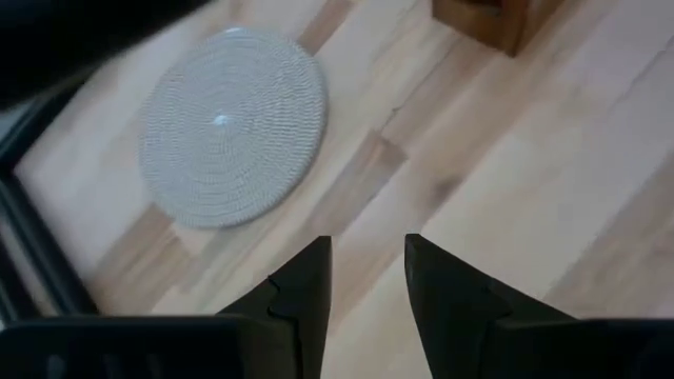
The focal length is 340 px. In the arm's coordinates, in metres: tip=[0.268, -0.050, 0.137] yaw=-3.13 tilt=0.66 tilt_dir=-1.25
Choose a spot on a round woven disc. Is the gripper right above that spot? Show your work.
Round woven disc: at (235, 108)
Where the gripper would land: (401, 273)
Error right in the image ≈ -0.144 m
Error up in the image ≈ 0.151 m
Image right, in the arm's axes = (cos(yaw), sin(yaw)) = (cos(-3.13), sin(-3.13)) = (-1.000, -0.012)
Image up, in the arm's axes = (-sin(yaw), cos(yaw)) = (0.012, -1.000)
Move = error right × image right + error up × image up = -0.144 × (-1.000, -0.012) + 0.151 × (0.012, -1.000) = (0.146, -0.149) m
Target = tip + move = (0.268, -0.050) + (0.146, -0.149) = (0.414, -0.199) m
Length of the move = √(0.146² + (-0.149)²) = 0.209 m
Lined up (within 0.02 m)? 0.209 ≥ 0.02, so no
